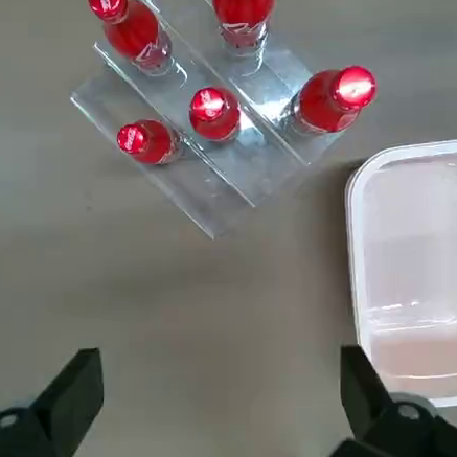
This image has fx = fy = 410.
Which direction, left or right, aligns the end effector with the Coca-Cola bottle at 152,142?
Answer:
left
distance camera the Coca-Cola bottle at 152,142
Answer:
approx. 41.1 centimeters
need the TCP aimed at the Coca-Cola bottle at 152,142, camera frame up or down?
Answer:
up
